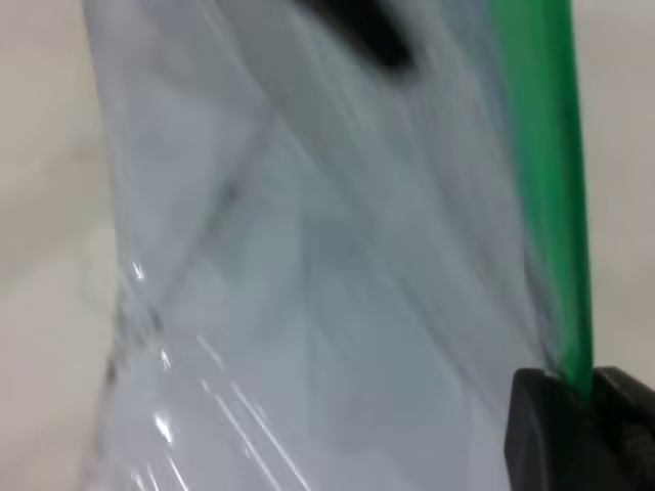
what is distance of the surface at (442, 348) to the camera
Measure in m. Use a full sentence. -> From the lens, the surface at (442, 348) is about 0.280 meters away.
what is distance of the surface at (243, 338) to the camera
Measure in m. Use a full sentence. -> From the lens, the surface at (243, 338) is about 0.306 meters away.
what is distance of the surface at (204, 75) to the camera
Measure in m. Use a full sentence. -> From the lens, the surface at (204, 75) is about 0.368 meters away.
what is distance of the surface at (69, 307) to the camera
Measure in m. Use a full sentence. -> From the lens, the surface at (69, 307) is about 0.337 meters away.
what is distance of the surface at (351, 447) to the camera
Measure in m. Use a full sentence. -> From the lens, the surface at (351, 447) is about 0.275 meters away.
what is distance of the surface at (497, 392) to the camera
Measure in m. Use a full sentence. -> From the lens, the surface at (497, 392) is about 0.267 meters away.
